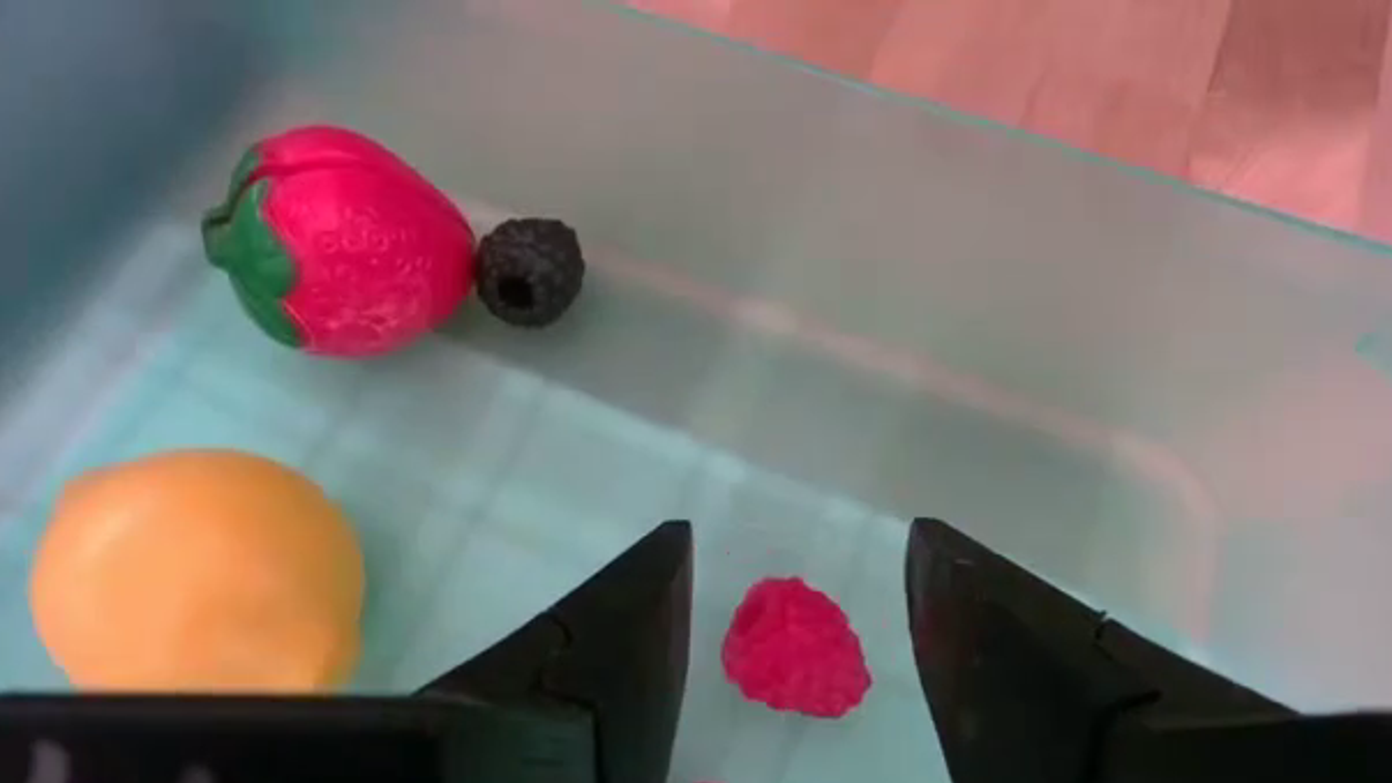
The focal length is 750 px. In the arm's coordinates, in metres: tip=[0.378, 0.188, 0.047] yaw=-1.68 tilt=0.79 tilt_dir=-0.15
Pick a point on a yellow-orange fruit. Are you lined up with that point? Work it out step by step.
Yellow-orange fruit: at (195, 573)
Spot straight below the gripper: (787, 597)
Error right in the picture ≈ -0.091 m
Error up in the picture ≈ -0.002 m
Picture right, in the arm's axes = (cos(yaw), sin(yaw)) = (cos(-1.68), sin(-1.68)) = (-0.109, -0.994)
Picture up, in the arm's axes = (-sin(yaw), cos(yaw)) = (0.994, -0.109)
Move = error right · picture right + error up · picture up = -0.091 · (-0.109, -0.994) + (-0.002) · (0.994, -0.109) = (0.008, 0.091) m
New position = tip + move = (0.378, 0.188) + (0.008, 0.091) = (0.386, 0.279) m
Length of the move = √(0.008² + 0.091²) = 0.091 m
Lined up (within 0.02 m)? 0.091 ≥ 0.02, so no
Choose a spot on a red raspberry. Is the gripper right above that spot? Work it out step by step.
Red raspberry: at (797, 647)
Spot straight below the gripper: (787, 597)
Error right in the picture ≈ 0.001 m
Error up in the picture ≈ -0.009 m
Picture right, in the arm's axes = (cos(yaw), sin(yaw)) = (cos(-1.68), sin(-1.68)) = (-0.109, -0.994)
Picture up, in the arm's axes = (-sin(yaw), cos(yaw)) = (0.994, -0.109)
Move = error right · picture right + error up · picture up = 0.001 · (-0.109, -0.994) + (-0.009) · (0.994, -0.109) = (-0.009, 0.000) m
New position = tip + move = (0.378, 0.188) + (-0.009, 0.000) = (0.369, 0.188) m
Length of the move = √((-0.009)² + 0.000²) = 0.009 m
Lined up (within 0.02 m)? 0.009 < 0.02, so yes
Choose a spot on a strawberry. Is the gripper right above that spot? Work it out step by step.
Strawberry: at (340, 241)
Spot straight below the gripper: (787, 597)
Error right in the picture ≈ -0.083 m
Error up in the picture ≈ 0.059 m
Picture right, in the arm's axes = (cos(yaw), sin(yaw)) = (cos(-1.68), sin(-1.68)) = (-0.109, -0.994)
Picture up, in the arm's axes = (-sin(yaw), cos(yaw)) = (0.994, -0.109)
Move = error right · picture right + error up · picture up = -0.083 · (-0.109, -0.994) + 0.059 · (0.994, -0.109) = (0.068, 0.076) m
New position = tip + move = (0.378, 0.188) + (0.068, 0.076) = (0.446, 0.264) m
Length of the move = √(0.068² + 0.076²) = 0.102 m
Lined up (within 0.02 m)? 0.102 ≥ 0.02, so no
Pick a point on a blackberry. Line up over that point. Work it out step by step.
Blackberry: at (527, 269)
Spot straight below the gripper: (787, 597)
Error right in the picture ≈ -0.054 m
Error up in the picture ≈ 0.069 m
Picture right, in the arm's axes = (cos(yaw), sin(yaw)) = (cos(-1.68), sin(-1.68)) = (-0.109, -0.994)
Picture up, in the arm's axes = (-sin(yaw), cos(yaw)) = (0.994, -0.109)
Move = error right · picture right + error up · picture up = -0.054 · (-0.109, -0.994) + 0.069 · (0.994, -0.109) = (0.074, 0.046) m
New position = tip + move = (0.378, 0.188) + (0.074, 0.046) = (0.452, 0.234) m
Length of the move = √(0.074² + 0.046²) = 0.087 m
Already lined up (within 0.02 m)? 0.087 ≥ 0.02, so no
